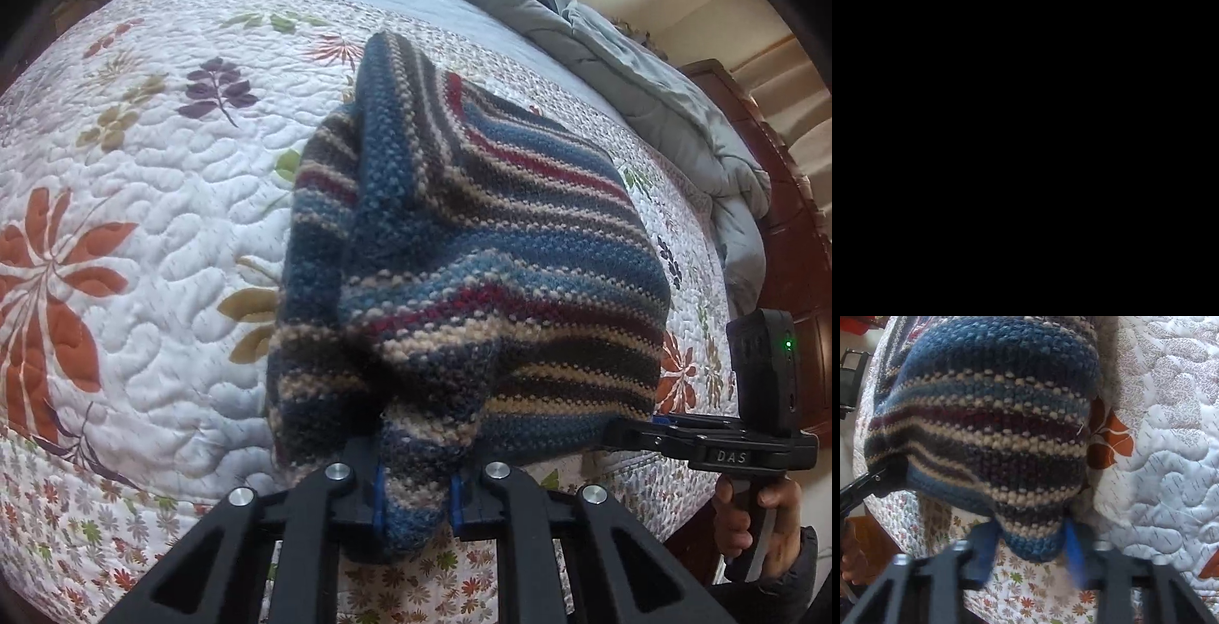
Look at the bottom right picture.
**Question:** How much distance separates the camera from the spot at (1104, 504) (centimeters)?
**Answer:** 12.7 centimeters

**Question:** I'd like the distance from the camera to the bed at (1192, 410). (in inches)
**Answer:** 3.5 inches

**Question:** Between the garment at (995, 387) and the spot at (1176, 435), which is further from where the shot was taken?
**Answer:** The spot at (1176, 435)

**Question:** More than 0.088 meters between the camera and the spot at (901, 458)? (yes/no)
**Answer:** Yes

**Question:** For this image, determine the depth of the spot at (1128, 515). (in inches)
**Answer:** 4.7 inches

